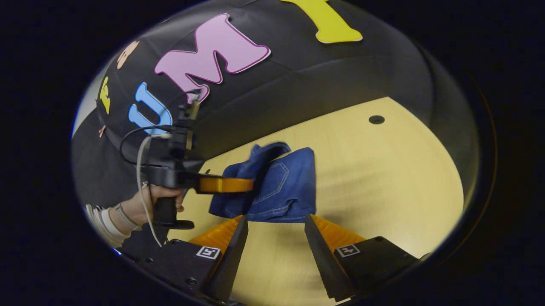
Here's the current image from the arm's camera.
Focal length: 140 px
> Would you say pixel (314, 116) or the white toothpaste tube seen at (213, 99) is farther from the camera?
white toothpaste tube not found
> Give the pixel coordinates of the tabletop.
(383, 182)
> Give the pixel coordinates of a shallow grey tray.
shallow grey tray not visible
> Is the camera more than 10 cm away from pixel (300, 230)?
yes
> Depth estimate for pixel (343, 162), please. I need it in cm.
roughly 30.8 cm
